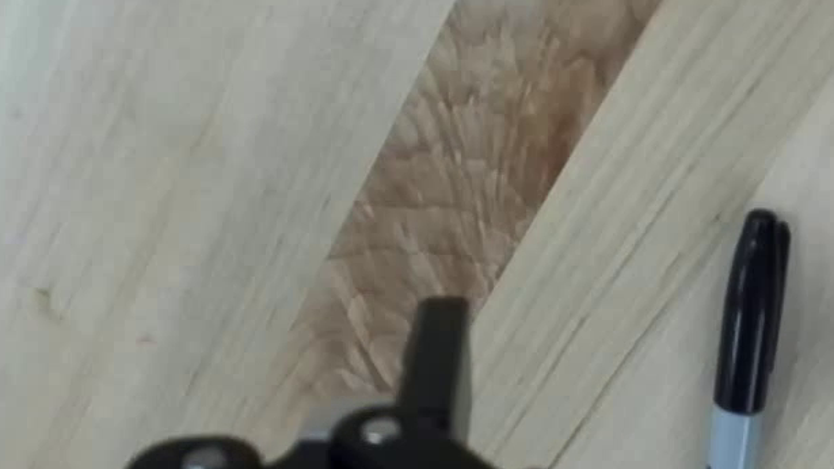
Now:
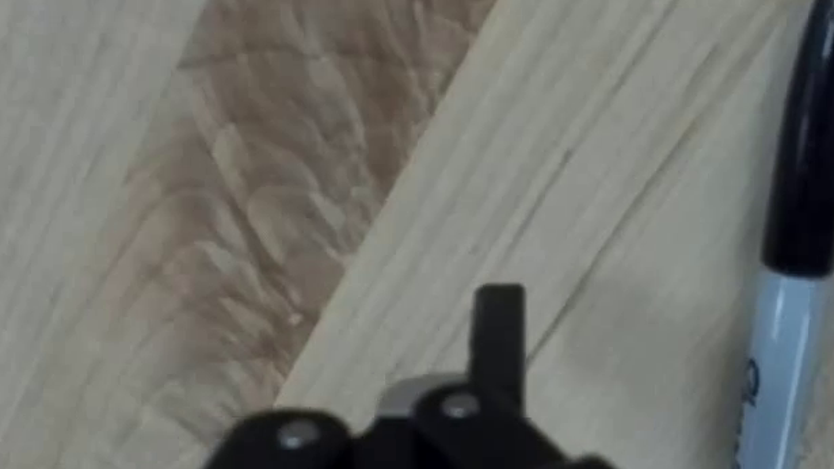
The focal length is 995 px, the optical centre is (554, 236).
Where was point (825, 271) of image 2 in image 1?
[758, 408]
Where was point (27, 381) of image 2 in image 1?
hidden
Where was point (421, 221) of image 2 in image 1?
[483, 361]
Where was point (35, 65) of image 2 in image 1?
[237, 255]
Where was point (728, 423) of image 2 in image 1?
out of view
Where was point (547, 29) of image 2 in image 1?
[566, 240]
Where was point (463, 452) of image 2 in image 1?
on the gripper
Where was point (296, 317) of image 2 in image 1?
hidden
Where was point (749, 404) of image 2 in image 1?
out of view
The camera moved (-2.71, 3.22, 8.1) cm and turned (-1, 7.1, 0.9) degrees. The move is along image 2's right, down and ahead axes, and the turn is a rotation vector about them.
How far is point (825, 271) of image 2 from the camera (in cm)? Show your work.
In image 1: (758, 408)
Lens distortion: small
Corrected for the turn = (758, 408) rotated by (1, -7.1, -0.9) degrees = (634, 385)
Disparity in x = 634 - 825 = -191 px
Pixels from centre = 634 - 554 = 80 px
Depth = (focal length · move right - pixels from centre · move ahead) / disparity = (995 · (-2.71) - 80 · 8.1) / (-191) = (-2696.45 - 648) / (-191) = -3344.45 / (-191) = 17.5 cm
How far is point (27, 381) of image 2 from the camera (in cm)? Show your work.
In image 1: hidden, so can't triangulate
Depth ≈ 19.4 cm
